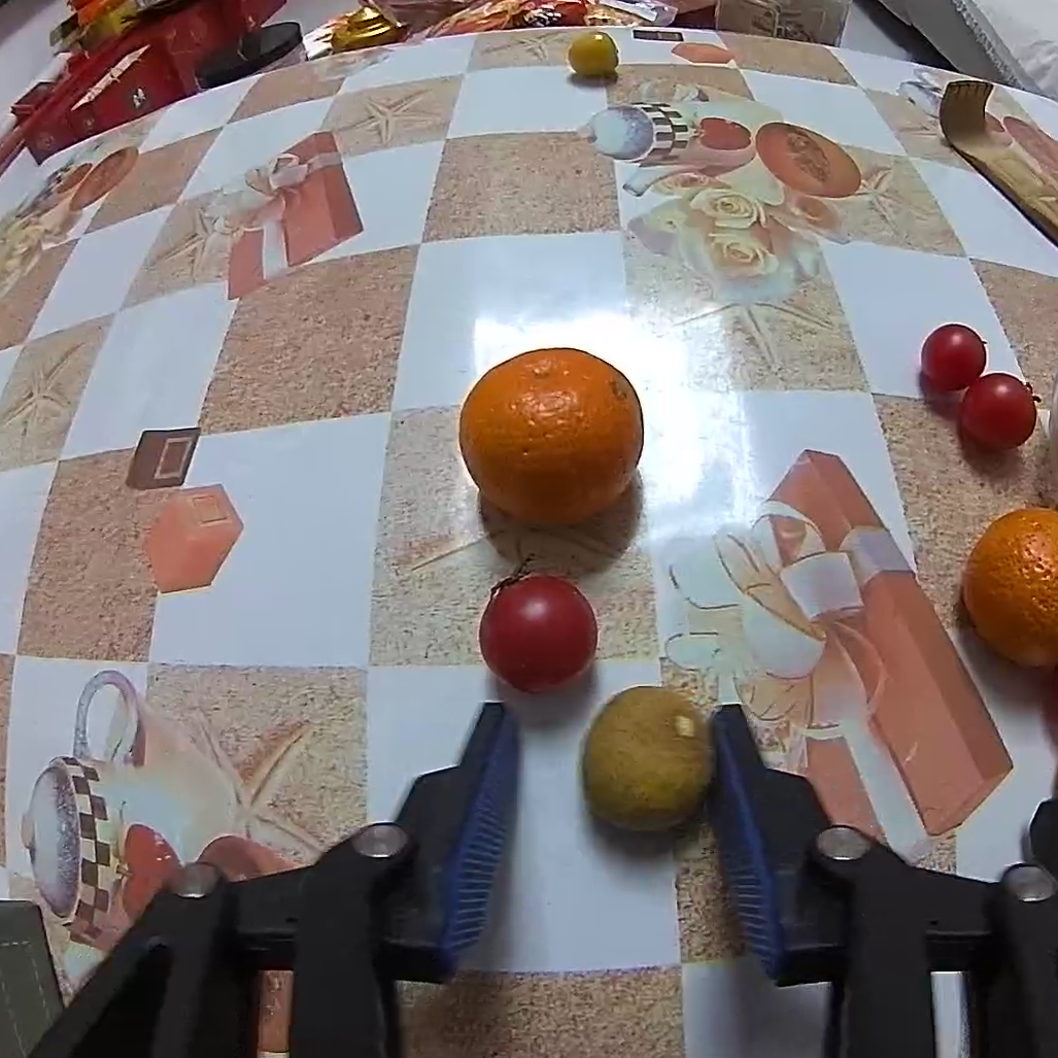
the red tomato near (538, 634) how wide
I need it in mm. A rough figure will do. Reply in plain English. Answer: Best guess: 23 mm.
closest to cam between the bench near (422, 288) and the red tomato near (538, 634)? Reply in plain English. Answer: The red tomato is closer.
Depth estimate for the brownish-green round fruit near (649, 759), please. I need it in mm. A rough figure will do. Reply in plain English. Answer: The brownish-green round fruit near (649, 759) sits about 105 mm away.
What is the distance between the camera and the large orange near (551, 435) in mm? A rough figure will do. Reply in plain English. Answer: I'd estimate 119 mm.
